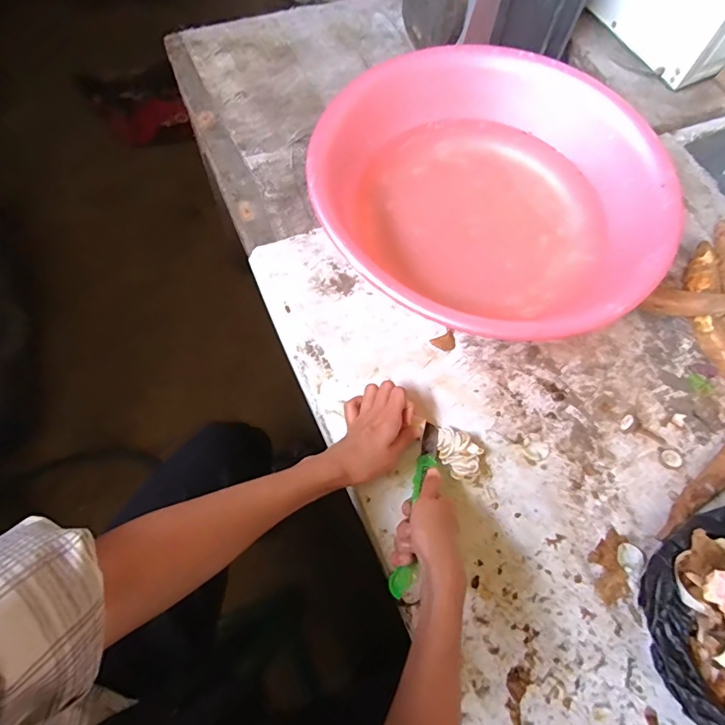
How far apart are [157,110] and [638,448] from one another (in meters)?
1.604

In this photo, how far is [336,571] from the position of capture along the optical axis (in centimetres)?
88.4

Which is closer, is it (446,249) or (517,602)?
(517,602)

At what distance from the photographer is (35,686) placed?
22.9cm

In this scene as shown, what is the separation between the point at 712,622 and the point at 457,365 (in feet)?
1.130

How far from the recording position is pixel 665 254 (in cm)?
48.9

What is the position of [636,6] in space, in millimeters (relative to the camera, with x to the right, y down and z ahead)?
(414, -539, 706)

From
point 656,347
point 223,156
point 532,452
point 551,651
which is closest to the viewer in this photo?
point 551,651

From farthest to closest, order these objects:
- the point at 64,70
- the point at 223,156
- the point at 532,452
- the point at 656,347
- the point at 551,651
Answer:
1. the point at 64,70
2. the point at 223,156
3. the point at 656,347
4. the point at 532,452
5. the point at 551,651

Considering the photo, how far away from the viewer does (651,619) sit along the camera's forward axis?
421mm

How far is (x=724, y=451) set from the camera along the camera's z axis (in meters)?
0.514

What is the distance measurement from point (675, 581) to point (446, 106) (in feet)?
2.034

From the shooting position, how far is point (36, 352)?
3.784 feet

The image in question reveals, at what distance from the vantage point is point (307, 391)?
549mm

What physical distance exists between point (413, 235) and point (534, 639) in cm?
47.7

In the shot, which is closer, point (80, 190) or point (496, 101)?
point (496, 101)

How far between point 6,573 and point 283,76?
2.472 ft

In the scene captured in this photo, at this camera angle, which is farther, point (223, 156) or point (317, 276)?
point (223, 156)

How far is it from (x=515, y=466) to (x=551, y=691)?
206 mm

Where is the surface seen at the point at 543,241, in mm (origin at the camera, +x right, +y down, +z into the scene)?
(240, -160, 618)

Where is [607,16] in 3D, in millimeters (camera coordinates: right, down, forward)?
(394, -557, 751)

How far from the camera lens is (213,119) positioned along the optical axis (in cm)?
69.4

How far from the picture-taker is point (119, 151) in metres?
1.430
